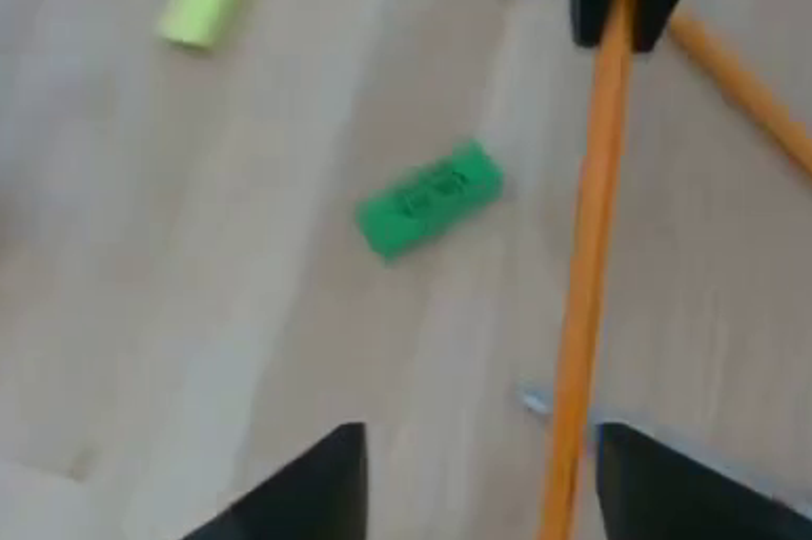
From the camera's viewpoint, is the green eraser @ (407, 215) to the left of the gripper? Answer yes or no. yes
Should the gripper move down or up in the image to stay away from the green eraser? down
